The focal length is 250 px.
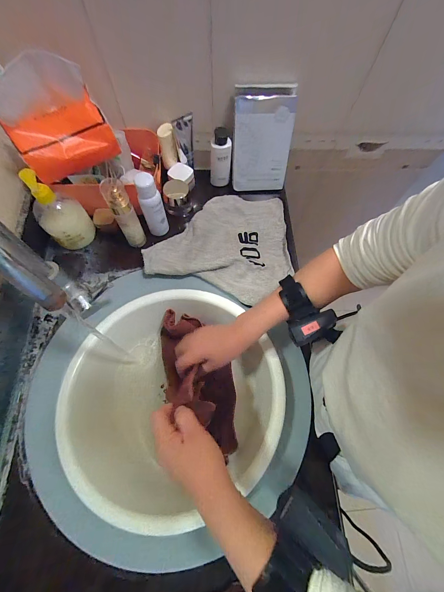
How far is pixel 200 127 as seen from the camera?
2.166 feet

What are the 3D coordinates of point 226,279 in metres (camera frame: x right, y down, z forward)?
(0.011, -0.033, 0.519)

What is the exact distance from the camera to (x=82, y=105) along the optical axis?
1.435 feet

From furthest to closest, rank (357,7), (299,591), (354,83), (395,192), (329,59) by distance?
1. (395,192)
2. (354,83)
3. (329,59)
4. (357,7)
5. (299,591)

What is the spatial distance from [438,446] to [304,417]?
0.27 meters

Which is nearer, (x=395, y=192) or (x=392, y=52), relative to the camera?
(x=392, y=52)

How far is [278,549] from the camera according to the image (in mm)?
219

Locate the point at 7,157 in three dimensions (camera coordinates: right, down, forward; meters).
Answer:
(-0.387, -0.249, 0.472)

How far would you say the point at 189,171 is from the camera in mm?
612

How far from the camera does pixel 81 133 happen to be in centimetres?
44.7

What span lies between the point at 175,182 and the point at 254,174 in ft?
0.62

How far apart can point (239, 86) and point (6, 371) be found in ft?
2.17

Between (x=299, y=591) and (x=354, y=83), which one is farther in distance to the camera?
(x=354, y=83)

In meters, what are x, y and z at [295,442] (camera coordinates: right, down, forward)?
(0.129, 0.255, 0.422)

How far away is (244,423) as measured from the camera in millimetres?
483

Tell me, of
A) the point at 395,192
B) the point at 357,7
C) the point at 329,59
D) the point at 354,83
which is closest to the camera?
the point at 357,7

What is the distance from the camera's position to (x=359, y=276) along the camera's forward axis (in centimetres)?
32.8

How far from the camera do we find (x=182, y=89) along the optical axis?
21.19 inches

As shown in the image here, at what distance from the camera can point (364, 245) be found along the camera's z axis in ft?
1.02

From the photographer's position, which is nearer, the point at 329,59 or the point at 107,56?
the point at 329,59

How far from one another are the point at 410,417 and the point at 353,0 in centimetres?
55.3

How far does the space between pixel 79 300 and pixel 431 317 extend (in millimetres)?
497

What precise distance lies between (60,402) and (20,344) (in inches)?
5.14
